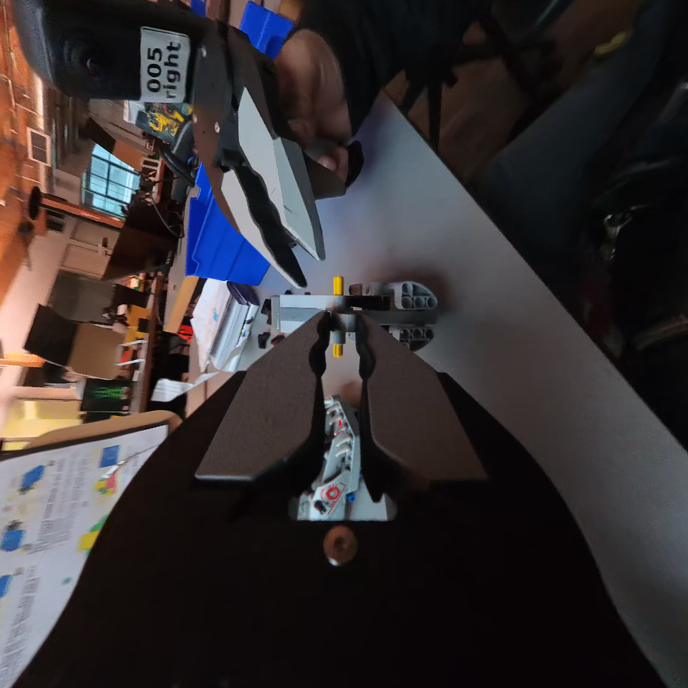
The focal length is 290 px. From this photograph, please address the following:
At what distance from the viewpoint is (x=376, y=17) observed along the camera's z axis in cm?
20.3

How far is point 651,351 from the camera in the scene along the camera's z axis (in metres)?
0.12

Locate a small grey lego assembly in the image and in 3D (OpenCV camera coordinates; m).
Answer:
(297, 309), at (-0.027, -0.021, 0.169)

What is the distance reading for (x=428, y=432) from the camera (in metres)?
0.07

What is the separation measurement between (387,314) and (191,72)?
0.20 meters

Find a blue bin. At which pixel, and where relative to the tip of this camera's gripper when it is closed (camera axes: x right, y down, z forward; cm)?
[219, 242], offset (-16.1, -11.8, 22.3)

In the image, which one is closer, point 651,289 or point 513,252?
point 651,289

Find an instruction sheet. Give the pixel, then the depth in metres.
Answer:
(48, 521), 0.389 metres

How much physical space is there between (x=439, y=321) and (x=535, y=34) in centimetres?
116.6

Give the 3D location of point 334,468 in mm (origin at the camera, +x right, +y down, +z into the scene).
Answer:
(-7, 87, 202)

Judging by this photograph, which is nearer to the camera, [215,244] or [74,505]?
[215,244]

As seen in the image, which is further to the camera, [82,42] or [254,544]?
[82,42]

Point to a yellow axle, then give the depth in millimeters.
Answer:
(337,285), 170 millimeters

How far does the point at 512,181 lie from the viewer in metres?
0.26

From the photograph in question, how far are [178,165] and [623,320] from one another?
0.92 metres

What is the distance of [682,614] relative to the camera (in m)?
0.09

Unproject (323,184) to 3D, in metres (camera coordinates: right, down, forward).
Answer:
(-0.013, -0.099, 0.179)

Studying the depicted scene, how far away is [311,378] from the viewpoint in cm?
9.1

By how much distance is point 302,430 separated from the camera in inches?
2.94

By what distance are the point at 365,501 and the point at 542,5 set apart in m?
0.38

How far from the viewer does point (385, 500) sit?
0.642 feet

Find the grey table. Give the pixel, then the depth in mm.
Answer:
(484, 260), 168 mm
